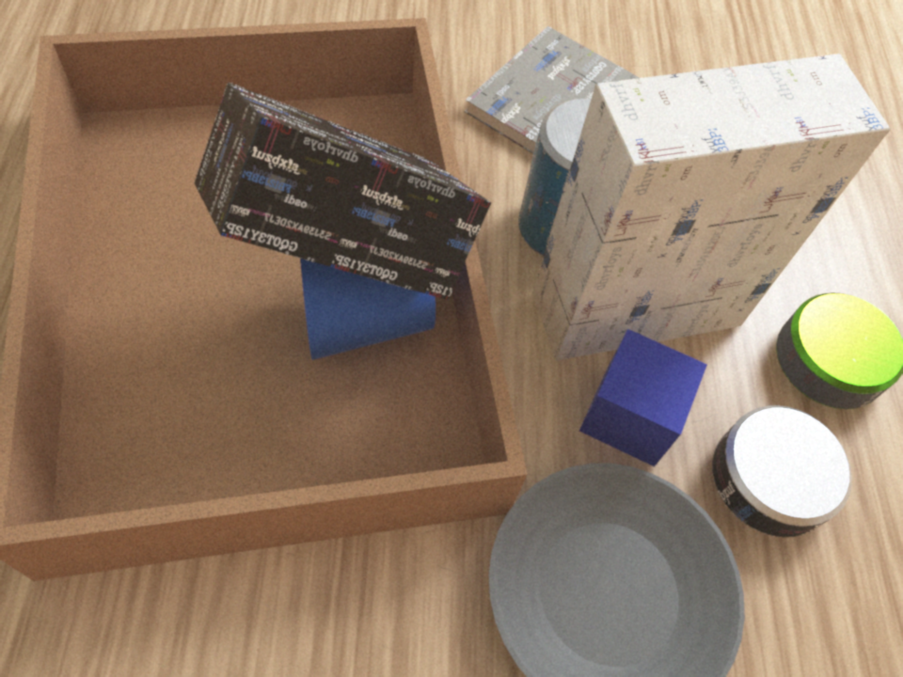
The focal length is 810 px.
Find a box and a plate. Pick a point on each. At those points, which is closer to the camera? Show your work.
Box: at (335, 196), depth ≈ 45.3 cm
Plate: at (614, 579), depth ≈ 52.3 cm
Comparison: 45.3 < 52.3
Closer: box
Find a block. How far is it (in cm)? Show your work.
Pixel: (643, 398)
Opposite edges: (621, 451), (668, 347)
Apparent size = sqrt((668 - 621)^2 + (451 - 347)^2) = 114 px
Real size ≈ 7.9 cm
Distance from the camera = focal length * real size / apparent size = 810 * 7.9 / 114 = 56.1 cm
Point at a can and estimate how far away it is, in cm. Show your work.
Pixel: (840, 351)
Opposite edges: (797, 308), (882, 393)
Apparent size = sqrt((882 - 797)^2 + (393 - 308)^2) = 120 px
Real size ≈ 8.3 cm
Distance from the camera = focal length * real size / apparent size = 810 * 8.3 / 120 = 56.0 cm
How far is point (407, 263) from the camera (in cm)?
49.0
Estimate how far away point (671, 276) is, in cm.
53.4
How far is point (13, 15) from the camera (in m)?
0.740
